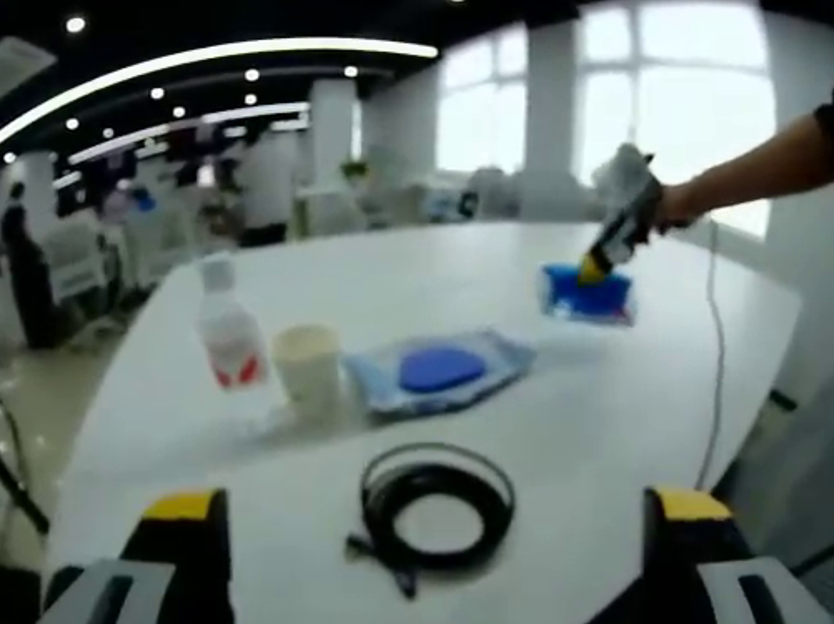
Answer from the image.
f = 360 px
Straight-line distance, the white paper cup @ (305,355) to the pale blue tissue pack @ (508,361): 9.6 inches.
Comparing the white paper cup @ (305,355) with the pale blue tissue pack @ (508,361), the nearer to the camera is the white paper cup.
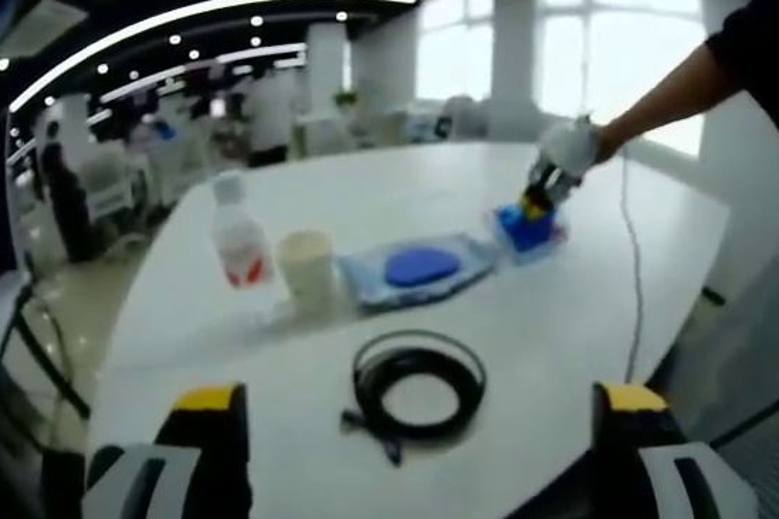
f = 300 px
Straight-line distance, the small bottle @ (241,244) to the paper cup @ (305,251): 2.9 inches.
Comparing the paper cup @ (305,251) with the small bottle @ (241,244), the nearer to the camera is the small bottle.
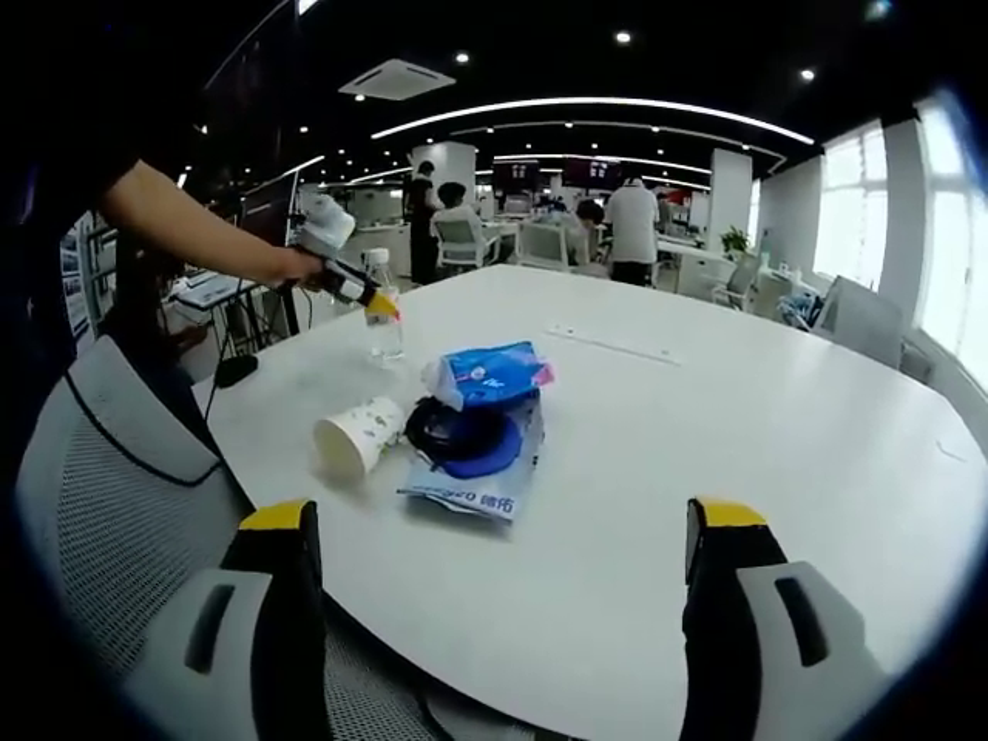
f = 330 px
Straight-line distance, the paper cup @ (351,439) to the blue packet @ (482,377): 6.1 inches.
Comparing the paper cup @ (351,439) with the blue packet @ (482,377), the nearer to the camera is the paper cup.
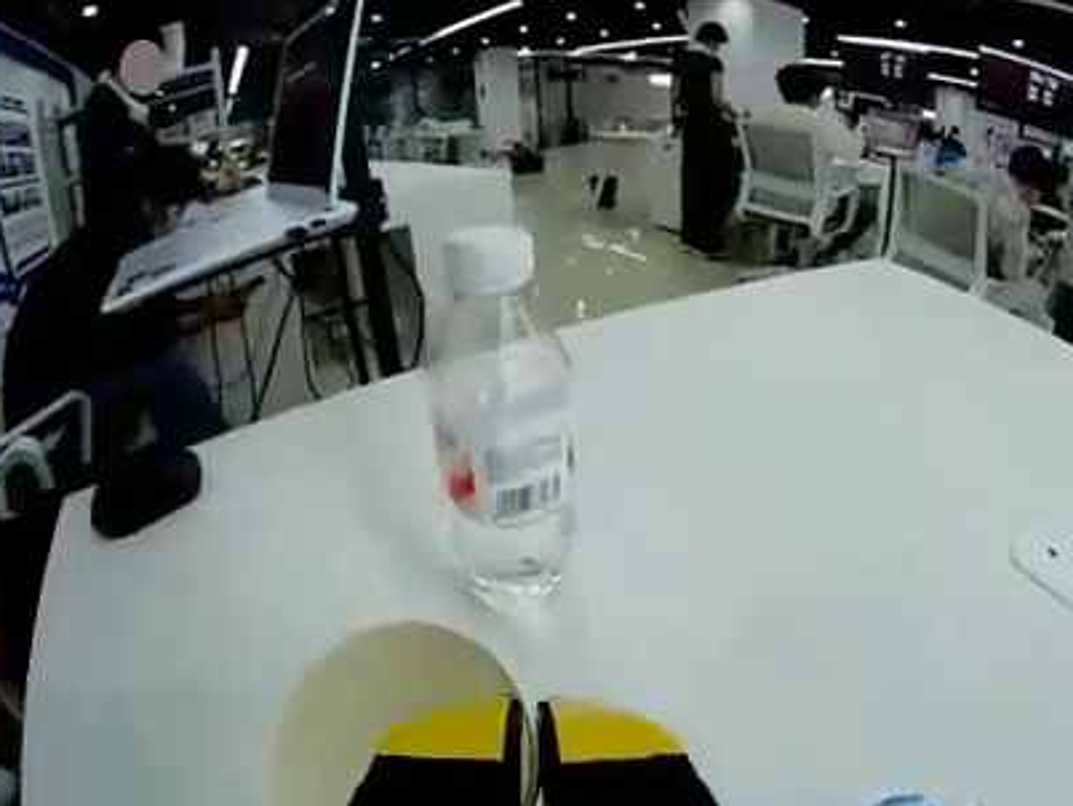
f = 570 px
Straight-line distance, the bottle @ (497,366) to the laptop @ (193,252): 18.5 inches.
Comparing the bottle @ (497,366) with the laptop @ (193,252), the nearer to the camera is the bottle.
